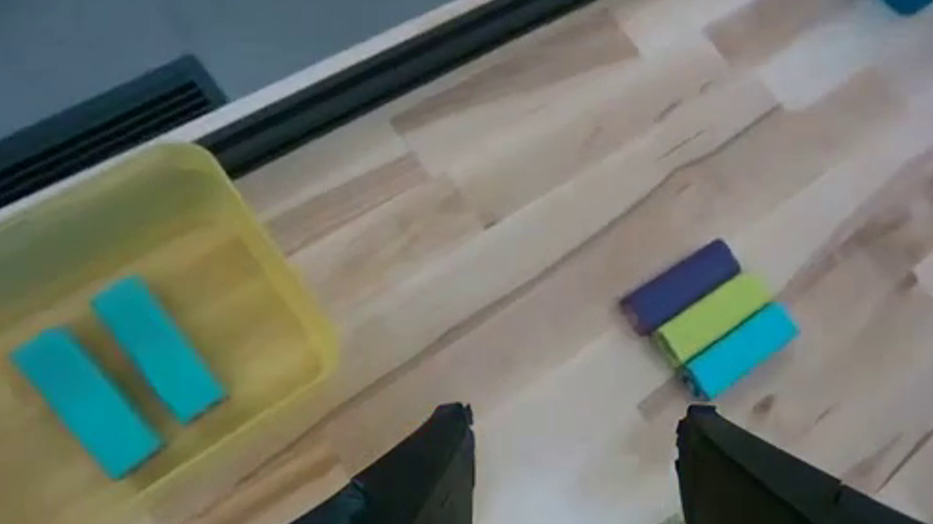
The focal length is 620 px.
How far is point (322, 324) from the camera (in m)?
0.297
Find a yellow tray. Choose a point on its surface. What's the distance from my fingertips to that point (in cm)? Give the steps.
Where the fingertips would meet: pixel (578, 431), depth ~ 11.0 cm
Yellow tray: pixel (8, 490), depth ~ 28.2 cm
Ahead = object depth - fingertip depth = 28.2 - 11.0 = 17.2 cm
Right of the fingertips ~ -24.7 cm
Down from the fingertips ~ 5.8 cm
Straight-line distance = sqrt(ahead**2 + right**2 + down**2) = sqrt(17.2**2 + (-24.7)**2 + 5.8**2) = 30.7 cm
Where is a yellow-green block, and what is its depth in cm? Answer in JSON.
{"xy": [735, 301], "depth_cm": 36.8}
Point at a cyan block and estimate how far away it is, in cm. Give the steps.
Pixel: (148, 335)
Opposite edges: (112, 287), (205, 410)
Span in pixels = sqrt((205 - 112)**2 + (410 - 287)**2) = 154 px
Physical span ~ 7.6 cm
Distance = focal length * physical span / span in pixels = 620 * 7.6 / 154 = 30.6 cm
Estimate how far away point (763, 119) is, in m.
0.422
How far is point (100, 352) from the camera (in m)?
0.303
